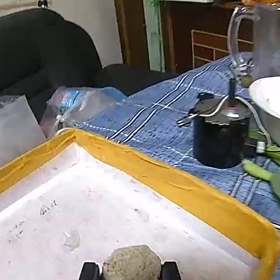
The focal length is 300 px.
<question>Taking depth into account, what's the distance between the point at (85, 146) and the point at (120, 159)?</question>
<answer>About 5 centimeters.</answer>
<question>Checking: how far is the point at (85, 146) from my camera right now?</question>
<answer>About 30 centimeters.</answer>
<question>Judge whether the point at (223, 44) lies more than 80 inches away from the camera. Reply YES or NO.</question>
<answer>NO.</answer>
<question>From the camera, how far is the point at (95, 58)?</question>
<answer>About 121 centimeters.</answer>
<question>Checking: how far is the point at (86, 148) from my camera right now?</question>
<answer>About 30 centimeters.</answer>
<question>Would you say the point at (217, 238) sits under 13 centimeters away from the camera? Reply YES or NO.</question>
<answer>NO.</answer>
